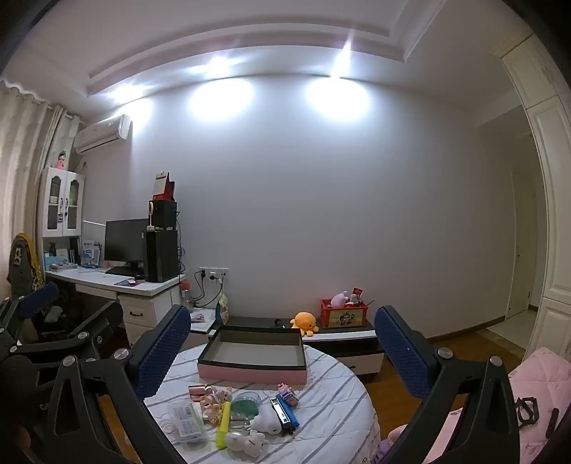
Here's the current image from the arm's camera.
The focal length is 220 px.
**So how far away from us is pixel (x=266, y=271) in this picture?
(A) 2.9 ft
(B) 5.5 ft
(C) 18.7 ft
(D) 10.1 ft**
B

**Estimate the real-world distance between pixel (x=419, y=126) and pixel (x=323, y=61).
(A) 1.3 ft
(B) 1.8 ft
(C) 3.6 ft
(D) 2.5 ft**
C

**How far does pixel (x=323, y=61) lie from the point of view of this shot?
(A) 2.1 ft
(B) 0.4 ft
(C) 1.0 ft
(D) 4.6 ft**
D

